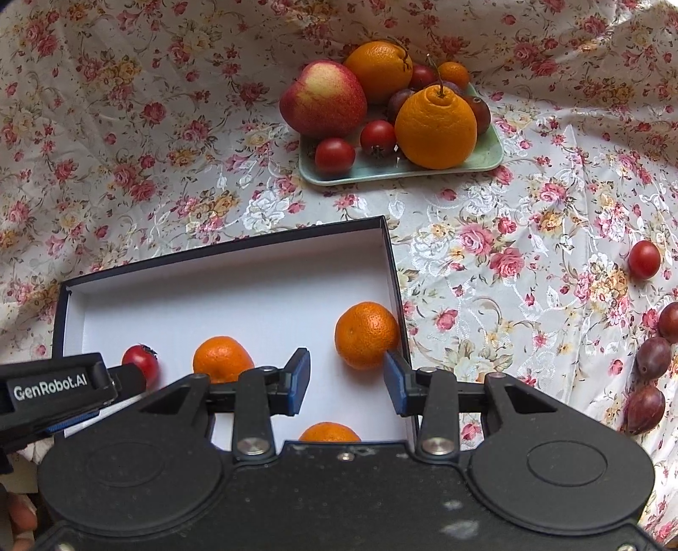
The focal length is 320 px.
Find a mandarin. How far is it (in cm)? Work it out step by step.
Position in the image: (367, 334)
Opposite edges: (344, 362), (386, 308)
Apparent span = sqrt((386 - 344)^2 + (362 - 308)^2) = 68 px
Actual span: about 4.0 cm
Depth = focal length * actual span / apparent span = 320 * 4.0 / 68 = 18.8 cm
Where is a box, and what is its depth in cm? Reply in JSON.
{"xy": [392, 271], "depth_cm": 18.1}
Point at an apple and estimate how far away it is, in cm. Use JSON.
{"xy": [322, 98], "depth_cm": 21.8}
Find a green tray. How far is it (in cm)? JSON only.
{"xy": [494, 154], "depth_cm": 24.5}
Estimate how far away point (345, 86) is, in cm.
22.0
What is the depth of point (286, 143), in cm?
29.1
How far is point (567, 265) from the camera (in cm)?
20.5
